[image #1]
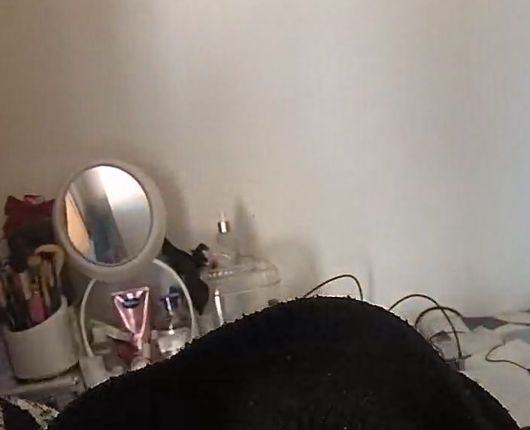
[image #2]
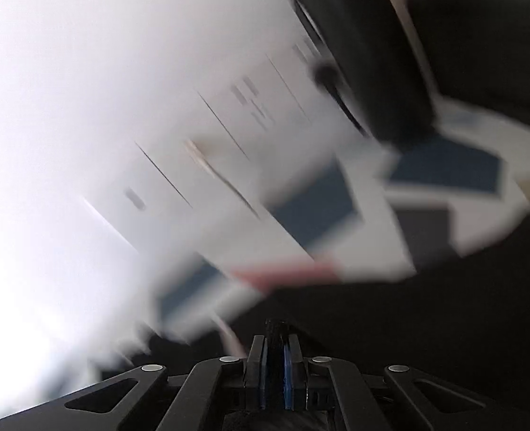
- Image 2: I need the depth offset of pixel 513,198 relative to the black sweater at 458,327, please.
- around 0.065 m
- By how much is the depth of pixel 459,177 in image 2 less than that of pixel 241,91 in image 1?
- 0.879 m
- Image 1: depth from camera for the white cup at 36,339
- around 0.922 m
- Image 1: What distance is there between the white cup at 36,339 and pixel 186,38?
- around 0.674 m
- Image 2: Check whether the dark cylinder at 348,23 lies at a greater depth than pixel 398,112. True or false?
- false
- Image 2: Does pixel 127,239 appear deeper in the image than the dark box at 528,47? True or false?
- true
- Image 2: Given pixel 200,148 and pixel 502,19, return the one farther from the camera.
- pixel 200,148
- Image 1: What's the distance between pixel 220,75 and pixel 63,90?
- around 0.329 m
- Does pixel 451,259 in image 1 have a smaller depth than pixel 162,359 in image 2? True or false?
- false
